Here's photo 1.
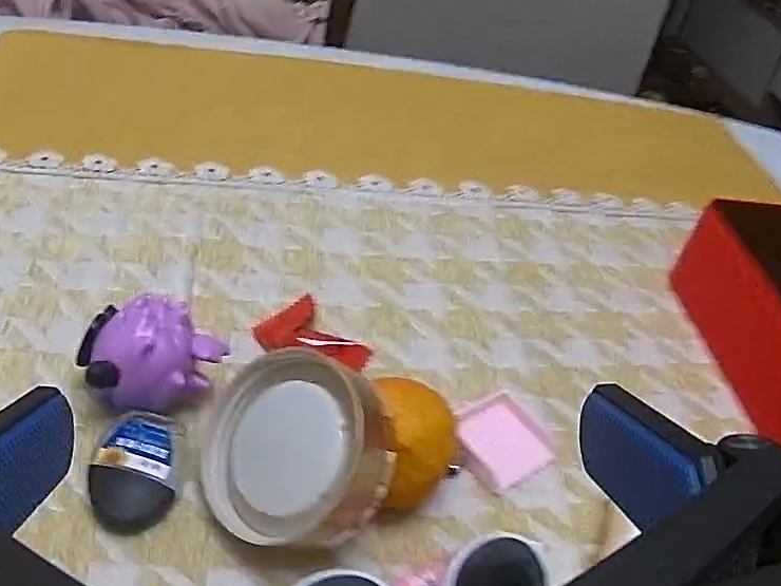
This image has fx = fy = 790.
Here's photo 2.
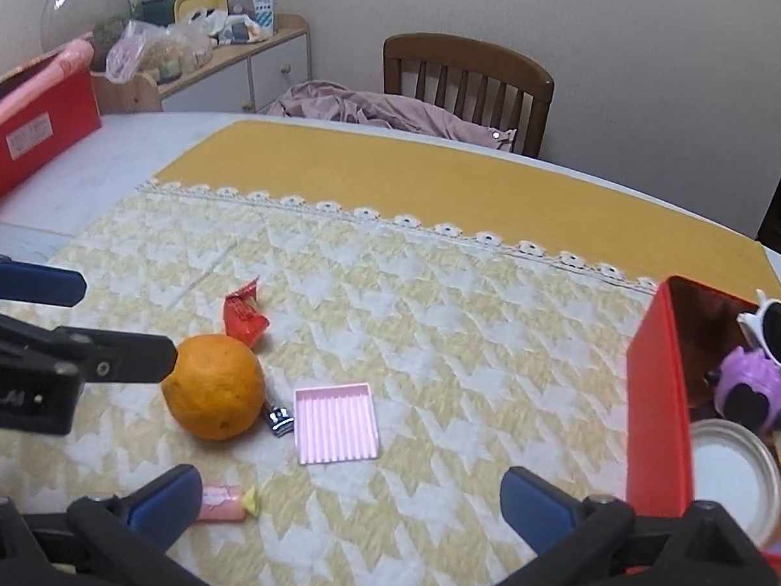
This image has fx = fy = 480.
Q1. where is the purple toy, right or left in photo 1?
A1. left

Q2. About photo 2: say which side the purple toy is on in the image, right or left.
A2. right

